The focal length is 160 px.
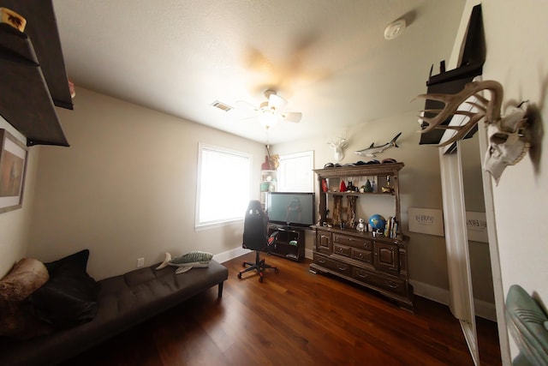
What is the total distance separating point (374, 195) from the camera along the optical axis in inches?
106

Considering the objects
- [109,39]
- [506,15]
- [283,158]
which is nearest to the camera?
[506,15]

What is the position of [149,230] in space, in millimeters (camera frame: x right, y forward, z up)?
(-1837, 2385, -694)

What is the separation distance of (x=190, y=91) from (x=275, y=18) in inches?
53.2

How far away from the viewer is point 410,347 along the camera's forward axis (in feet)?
4.93

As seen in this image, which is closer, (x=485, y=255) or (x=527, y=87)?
(x=527, y=87)

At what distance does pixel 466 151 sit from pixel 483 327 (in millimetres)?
1446

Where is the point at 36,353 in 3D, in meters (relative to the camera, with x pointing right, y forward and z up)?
(-1.58, 1.08, -1.13)

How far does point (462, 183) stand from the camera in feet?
4.73

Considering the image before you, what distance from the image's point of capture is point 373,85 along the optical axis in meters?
1.88

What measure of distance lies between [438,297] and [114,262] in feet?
14.0

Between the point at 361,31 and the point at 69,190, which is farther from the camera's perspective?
the point at 69,190

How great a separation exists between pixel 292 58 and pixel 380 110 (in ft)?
5.65

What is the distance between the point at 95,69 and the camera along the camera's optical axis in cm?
166

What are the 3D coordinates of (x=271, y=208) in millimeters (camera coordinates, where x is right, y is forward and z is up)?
(-48, 3592, -570)

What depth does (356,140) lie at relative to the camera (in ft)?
9.57

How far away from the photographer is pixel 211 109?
2.43 meters

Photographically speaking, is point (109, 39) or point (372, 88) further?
point (372, 88)

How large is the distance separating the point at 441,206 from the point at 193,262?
3.48 meters

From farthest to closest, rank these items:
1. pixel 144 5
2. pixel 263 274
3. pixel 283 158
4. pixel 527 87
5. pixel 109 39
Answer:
pixel 283 158 > pixel 263 274 > pixel 109 39 > pixel 144 5 > pixel 527 87

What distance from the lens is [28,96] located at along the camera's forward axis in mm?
733

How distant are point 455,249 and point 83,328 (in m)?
3.58

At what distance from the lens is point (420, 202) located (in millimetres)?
2320
